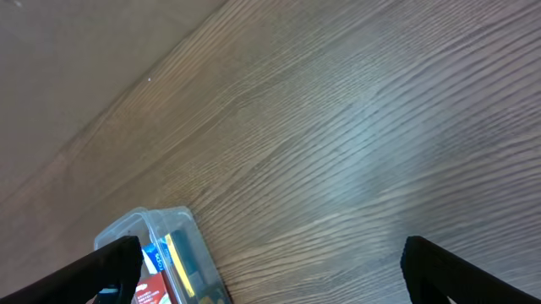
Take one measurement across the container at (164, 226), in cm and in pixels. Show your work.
Real size ≈ 19.6 cm
Edges: (123, 216), (225, 289)
Size in the image = √((225 - 123)² + (289 - 216)²) = 125 px
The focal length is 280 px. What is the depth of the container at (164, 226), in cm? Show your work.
Distance = focal length × real size / size in the image = 280 × 19.6 / 125 = 43.9 cm
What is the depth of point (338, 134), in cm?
36.9
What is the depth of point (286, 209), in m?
0.40
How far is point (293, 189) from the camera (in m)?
0.40
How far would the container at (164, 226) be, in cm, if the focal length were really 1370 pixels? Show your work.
Distance = focal length × real size / size in the image = 1370 × 19.6 / 125 = 214.8 cm
